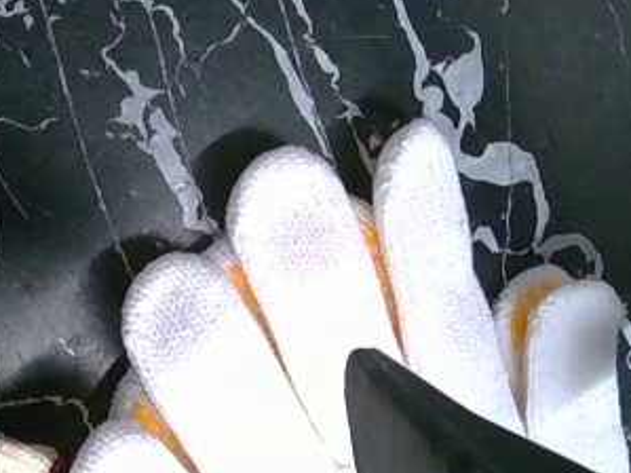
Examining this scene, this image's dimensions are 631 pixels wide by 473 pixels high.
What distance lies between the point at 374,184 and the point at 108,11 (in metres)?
0.07

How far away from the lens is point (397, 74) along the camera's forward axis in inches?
8.26

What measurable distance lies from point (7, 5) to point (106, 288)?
0.06m

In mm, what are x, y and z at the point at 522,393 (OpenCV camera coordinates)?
(57, 44, 243)

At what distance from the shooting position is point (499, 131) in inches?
9.10

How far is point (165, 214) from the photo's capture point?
18.4cm

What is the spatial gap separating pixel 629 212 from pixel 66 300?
17.4 cm

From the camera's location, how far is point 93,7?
16.6 cm

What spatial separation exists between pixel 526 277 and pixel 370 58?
0.264 feet

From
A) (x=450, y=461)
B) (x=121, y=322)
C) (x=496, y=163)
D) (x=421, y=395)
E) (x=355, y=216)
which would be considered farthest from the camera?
(x=496, y=163)

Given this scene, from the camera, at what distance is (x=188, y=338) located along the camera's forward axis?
17.5cm

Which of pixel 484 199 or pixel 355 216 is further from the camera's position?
pixel 484 199

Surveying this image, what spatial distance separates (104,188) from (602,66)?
147 millimetres

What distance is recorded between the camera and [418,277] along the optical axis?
8.19 inches

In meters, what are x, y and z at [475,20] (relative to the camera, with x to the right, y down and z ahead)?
(0.039, -0.054, 0.219)

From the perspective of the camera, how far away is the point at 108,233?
17.8 cm

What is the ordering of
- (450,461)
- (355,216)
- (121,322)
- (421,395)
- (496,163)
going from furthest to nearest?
(496,163), (355,216), (121,322), (421,395), (450,461)

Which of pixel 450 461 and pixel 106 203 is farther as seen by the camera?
pixel 106 203

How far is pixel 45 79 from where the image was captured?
164 mm

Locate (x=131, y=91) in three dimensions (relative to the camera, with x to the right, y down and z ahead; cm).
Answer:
(-3.9, -3.1, 17.4)

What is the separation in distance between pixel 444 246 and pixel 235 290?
0.183ft

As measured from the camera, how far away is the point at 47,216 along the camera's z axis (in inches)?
6.67
